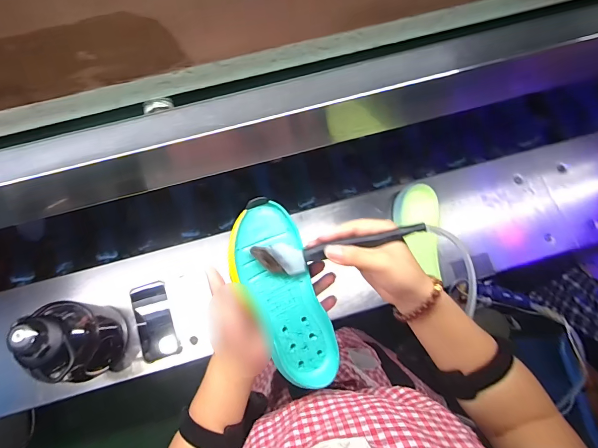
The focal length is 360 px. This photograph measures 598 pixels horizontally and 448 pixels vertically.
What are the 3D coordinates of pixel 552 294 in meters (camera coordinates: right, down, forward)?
(0.704, 0.198, 1.068)

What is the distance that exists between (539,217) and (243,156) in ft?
2.293

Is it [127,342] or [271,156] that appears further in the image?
[271,156]

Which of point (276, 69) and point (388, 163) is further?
point (388, 163)

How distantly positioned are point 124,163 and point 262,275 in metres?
0.534

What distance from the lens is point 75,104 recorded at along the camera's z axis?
36.6 centimetres

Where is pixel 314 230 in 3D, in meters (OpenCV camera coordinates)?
(0.031, 0.015, 0.788)

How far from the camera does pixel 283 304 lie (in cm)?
38.0

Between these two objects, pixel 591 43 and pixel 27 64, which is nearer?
pixel 27 64

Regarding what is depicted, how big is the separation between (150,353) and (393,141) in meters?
0.749

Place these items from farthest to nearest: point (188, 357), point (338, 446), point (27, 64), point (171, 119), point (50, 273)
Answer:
point (50, 273), point (188, 357), point (171, 119), point (338, 446), point (27, 64)

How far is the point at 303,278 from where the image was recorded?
383 mm

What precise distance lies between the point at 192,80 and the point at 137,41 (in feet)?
0.979

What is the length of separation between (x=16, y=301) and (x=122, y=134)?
590mm

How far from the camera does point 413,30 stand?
0.418 m

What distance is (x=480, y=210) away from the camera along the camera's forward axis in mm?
847

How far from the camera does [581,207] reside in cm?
87.0

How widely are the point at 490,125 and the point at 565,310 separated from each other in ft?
1.747

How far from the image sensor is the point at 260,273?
0.374m

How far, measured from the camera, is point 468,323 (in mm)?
383

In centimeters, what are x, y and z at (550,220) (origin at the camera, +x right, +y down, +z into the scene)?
(56.2, -0.8, 85.9)

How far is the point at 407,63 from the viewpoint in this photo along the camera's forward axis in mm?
397

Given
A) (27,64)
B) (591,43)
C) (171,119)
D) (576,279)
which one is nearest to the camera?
(27,64)
